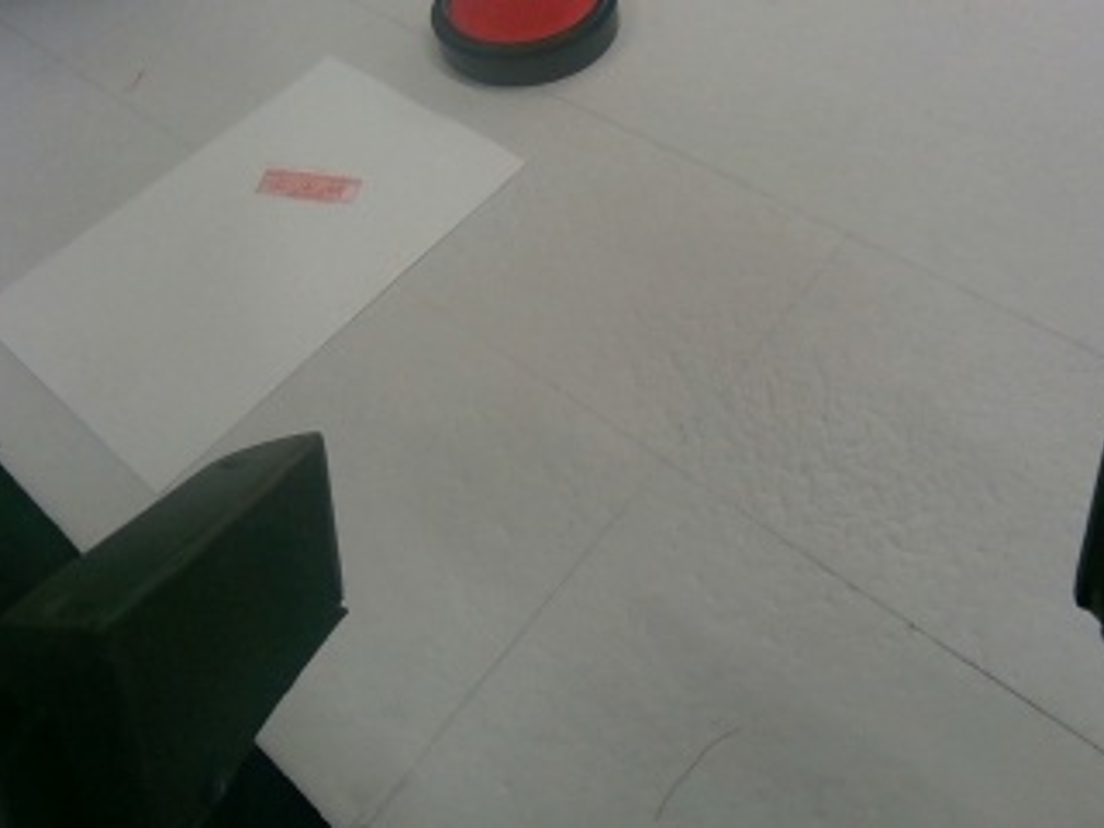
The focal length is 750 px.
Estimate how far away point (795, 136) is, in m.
0.245
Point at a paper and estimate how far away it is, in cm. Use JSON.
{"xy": [167, 319], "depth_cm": 22.6}
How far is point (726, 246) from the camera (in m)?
0.224
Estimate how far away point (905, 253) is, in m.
0.218
